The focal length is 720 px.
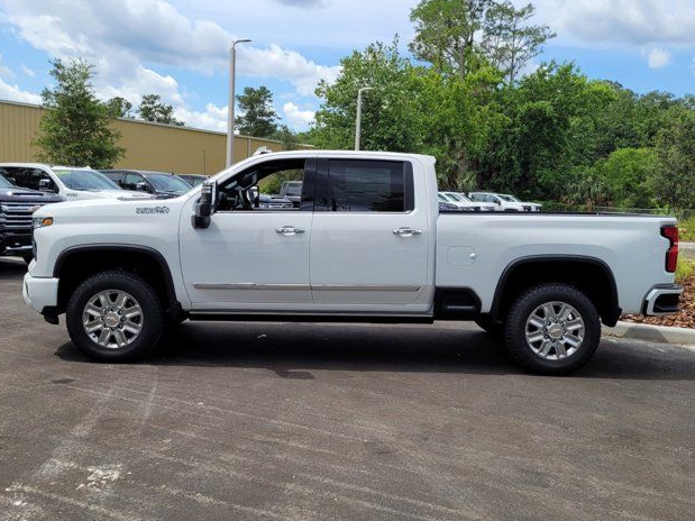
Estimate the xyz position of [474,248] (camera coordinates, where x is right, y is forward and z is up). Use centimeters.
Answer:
(112, 641, 10)

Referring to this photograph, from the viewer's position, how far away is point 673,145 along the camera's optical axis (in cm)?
3822

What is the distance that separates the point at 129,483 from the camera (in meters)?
3.93

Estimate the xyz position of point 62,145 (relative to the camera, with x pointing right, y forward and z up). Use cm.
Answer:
(-1106, 2813, 446)

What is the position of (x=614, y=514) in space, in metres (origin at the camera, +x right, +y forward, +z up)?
(1.37, 3.71, -1.30)

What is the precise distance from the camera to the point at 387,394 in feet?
19.0

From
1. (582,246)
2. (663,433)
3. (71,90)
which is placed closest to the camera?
(663,433)

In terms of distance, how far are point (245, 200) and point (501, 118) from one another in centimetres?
4229

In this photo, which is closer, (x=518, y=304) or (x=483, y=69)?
(x=518, y=304)

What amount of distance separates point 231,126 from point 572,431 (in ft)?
65.3

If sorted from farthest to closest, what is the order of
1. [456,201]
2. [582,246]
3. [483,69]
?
[483,69]
[456,201]
[582,246]

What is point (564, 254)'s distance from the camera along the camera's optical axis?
6397 mm

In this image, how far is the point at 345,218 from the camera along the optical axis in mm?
6435

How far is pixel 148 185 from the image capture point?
18260 millimetres

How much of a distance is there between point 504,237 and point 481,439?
2.20 metres

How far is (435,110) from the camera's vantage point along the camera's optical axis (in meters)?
44.4

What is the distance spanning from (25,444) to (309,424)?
1795 millimetres

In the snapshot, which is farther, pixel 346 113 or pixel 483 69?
pixel 483 69

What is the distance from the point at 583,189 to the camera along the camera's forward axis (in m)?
59.3

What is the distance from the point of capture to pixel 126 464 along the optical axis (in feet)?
13.8

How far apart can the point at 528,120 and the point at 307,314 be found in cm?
4673

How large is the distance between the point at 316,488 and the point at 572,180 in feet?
195

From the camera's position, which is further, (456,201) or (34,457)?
(456,201)
